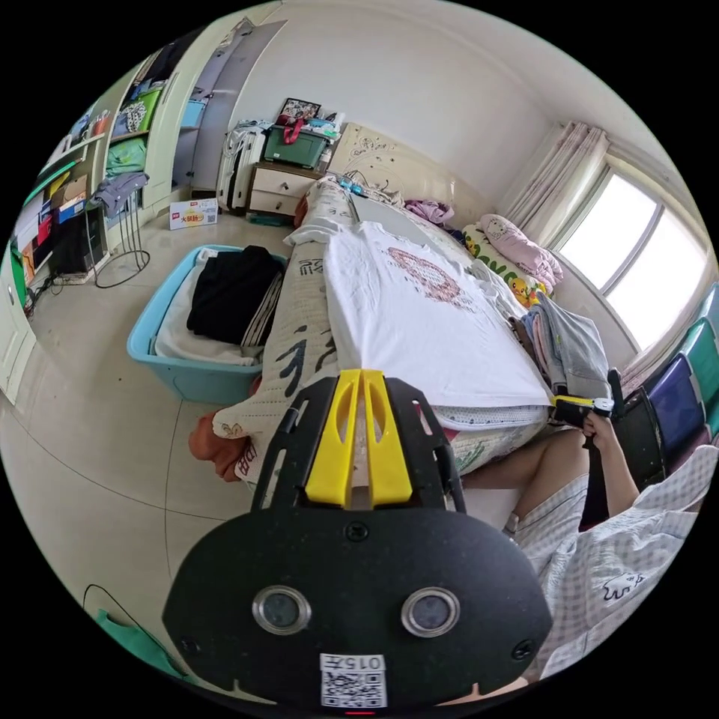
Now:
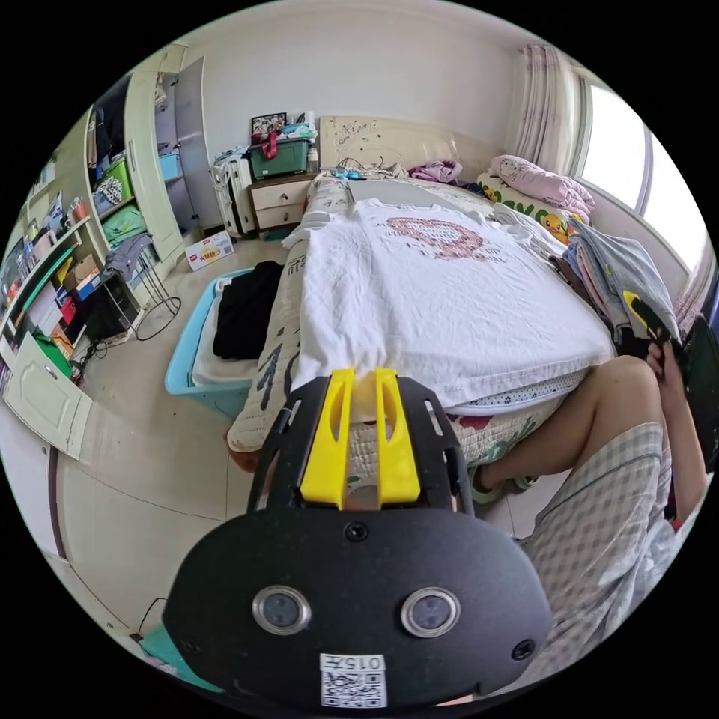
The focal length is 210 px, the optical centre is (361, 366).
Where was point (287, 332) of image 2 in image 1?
[311, 331]
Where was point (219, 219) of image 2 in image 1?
[212, 184]
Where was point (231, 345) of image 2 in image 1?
[208, 322]
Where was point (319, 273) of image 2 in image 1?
[338, 282]
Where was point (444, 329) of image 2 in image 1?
[435, 360]
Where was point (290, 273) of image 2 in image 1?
[303, 273]
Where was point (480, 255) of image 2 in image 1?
[457, 302]
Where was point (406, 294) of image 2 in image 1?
[408, 324]
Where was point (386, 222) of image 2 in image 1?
[388, 250]
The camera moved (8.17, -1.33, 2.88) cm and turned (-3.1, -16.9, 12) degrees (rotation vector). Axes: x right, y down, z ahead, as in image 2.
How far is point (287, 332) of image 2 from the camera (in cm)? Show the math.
Match in image 1: (311, 331)
Lens distortion: small
Without the rotation = (311, 331) rotated by (3.1, 16.9, -12) degrees = (366, 325)
Disparity in x = 366 - 287 = 79 px
Pixels from centre = 366 - 361 = 5 px
Depth = (focal length × move right - pixels from centre × move ahead) / disparity = (210 × 8.17 - 5 × 2.88) / 79 = (1715.7 - 14.4) / 79 = 1701.3 / 79 = 21.5 cm
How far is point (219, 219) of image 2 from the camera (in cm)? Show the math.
Match in image 1: (212, 184)
Lens distortion: too large to triangulate
Depth by eye ≈ 139.9 cm
